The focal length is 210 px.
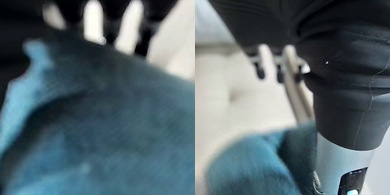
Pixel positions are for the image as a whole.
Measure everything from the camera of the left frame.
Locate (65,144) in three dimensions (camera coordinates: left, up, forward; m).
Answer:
(0.012, -0.018, 0.079)

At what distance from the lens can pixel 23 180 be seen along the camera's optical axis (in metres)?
0.075

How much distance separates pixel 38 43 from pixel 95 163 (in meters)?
0.057

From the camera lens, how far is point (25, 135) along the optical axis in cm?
8.2

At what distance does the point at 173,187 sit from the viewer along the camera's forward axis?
76mm

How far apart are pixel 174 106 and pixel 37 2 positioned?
2.52 inches

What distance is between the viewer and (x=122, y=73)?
0.303 ft

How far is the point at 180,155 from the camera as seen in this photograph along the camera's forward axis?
81 mm

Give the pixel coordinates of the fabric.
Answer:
(161,164)

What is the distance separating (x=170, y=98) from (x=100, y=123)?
0.106 ft

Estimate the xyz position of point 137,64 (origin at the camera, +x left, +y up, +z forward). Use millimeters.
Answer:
(-18, 15, 96)

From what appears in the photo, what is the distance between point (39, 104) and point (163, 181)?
0.182 feet

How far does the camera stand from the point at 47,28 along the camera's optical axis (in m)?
0.065

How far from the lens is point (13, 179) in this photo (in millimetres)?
76

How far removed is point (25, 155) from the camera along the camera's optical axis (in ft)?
0.258

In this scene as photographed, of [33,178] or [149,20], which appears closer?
[33,178]

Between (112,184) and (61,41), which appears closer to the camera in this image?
(112,184)
